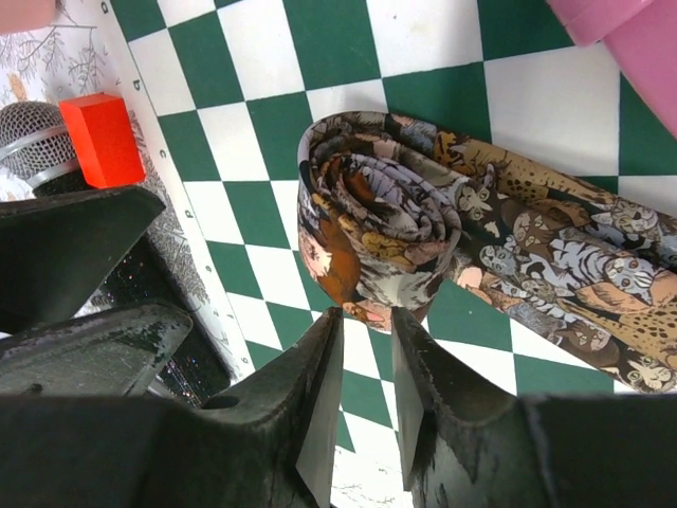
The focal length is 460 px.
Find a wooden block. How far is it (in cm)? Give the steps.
Pixel: (95, 113)
Endpoints: (75, 149), (133, 132)
Apparent size = √((133 − 75)² + (149 − 132)²) = 60 px
True size ≈ 3.3 cm
Distance from the camera = focal length × true size / apparent size = 460 × 3.3 / 60 = 25.3 cm
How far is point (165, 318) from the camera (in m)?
0.114
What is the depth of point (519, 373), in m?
0.187
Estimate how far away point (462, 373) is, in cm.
9.0
